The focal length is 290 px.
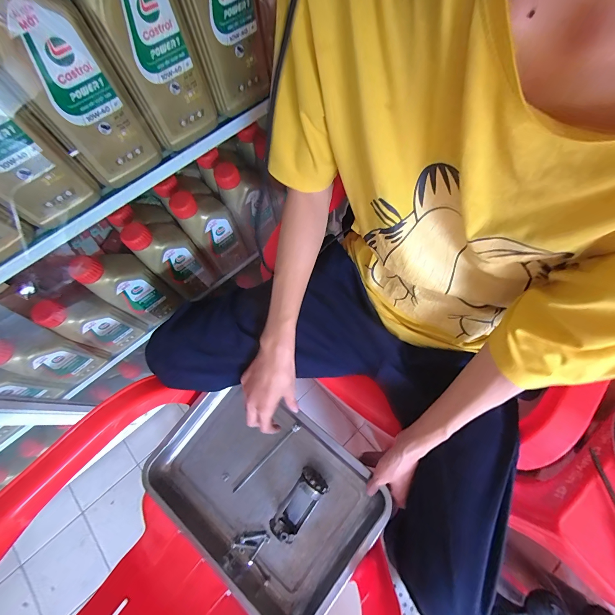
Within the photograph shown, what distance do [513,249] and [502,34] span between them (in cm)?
15.9

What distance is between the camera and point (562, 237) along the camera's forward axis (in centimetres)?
22.0

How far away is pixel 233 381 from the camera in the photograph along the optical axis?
1.647 feet

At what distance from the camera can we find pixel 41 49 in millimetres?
270

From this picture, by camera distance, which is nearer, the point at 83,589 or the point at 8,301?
the point at 8,301

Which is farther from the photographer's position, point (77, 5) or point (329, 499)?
point (329, 499)

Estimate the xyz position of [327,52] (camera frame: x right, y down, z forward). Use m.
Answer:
(0.017, -0.210, 0.243)

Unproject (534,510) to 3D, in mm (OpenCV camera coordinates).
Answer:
(383, 342, 498)

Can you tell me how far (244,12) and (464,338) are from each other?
20.37 inches

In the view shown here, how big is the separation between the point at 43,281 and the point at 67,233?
1.259ft

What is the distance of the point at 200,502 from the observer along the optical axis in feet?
1.899

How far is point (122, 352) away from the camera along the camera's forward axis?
68.4 centimetres

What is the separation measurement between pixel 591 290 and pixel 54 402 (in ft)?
2.982

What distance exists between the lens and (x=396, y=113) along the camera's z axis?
0.823 ft

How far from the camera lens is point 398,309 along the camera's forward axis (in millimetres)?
465

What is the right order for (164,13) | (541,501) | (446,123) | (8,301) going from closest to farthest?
(446,123) < (164,13) < (541,501) < (8,301)

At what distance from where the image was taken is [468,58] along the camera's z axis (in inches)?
6.98

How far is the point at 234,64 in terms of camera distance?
0.395m

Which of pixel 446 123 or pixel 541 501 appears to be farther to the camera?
pixel 541 501

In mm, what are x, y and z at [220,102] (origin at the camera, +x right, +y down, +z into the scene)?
(-123, -291, 419)

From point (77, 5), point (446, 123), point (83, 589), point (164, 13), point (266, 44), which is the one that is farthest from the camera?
point (83, 589)

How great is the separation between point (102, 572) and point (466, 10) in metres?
1.365

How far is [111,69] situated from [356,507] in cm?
71.3
